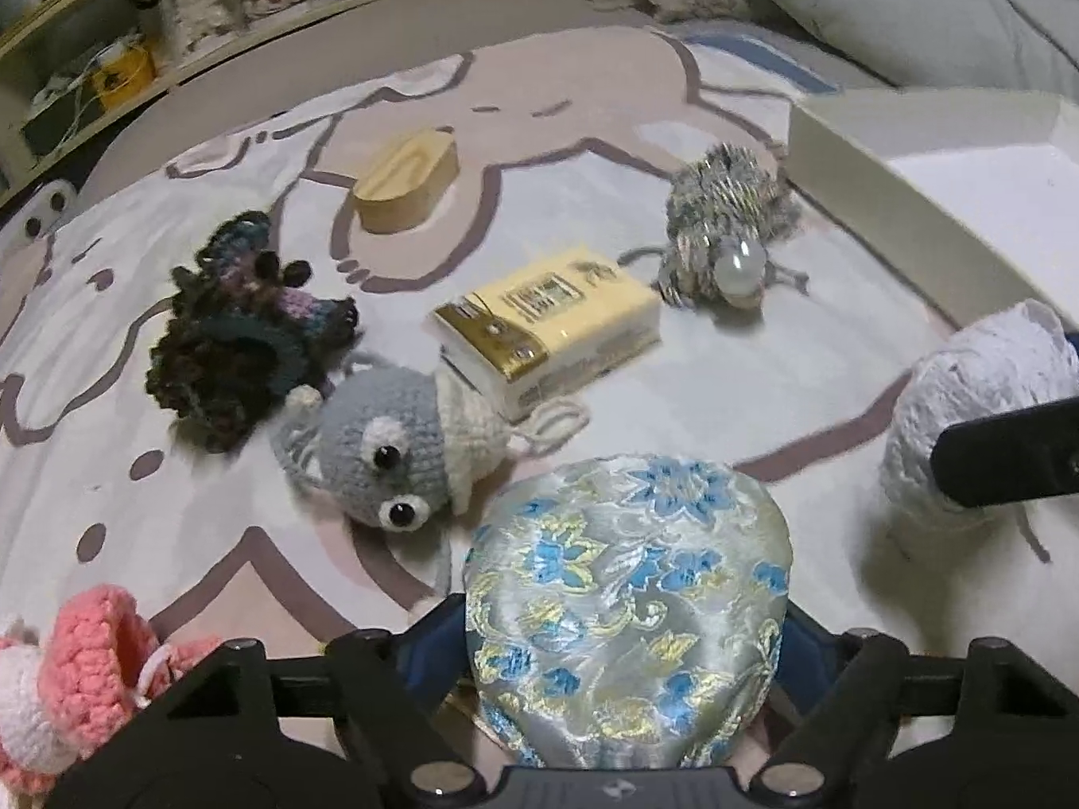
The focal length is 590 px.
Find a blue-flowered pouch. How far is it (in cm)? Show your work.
Location: (625, 588)
Endpoints: (467, 612), (784, 612)
Size in the image = 784 − 467 = 317 px
Actual size ≈ 7.1 cm
Distance = focal length × actual size ÷ size in the image = 590 × 7.1 ÷ 317 = 13.2 cm
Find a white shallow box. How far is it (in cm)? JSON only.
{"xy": [996, 200], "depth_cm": 29.6}
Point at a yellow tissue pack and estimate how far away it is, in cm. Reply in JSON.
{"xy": [537, 332], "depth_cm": 20.5}
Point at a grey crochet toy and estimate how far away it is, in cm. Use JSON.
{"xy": [395, 444], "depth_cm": 15.4}
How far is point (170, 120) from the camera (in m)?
0.515
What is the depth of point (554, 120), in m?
0.360
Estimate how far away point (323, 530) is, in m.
0.183
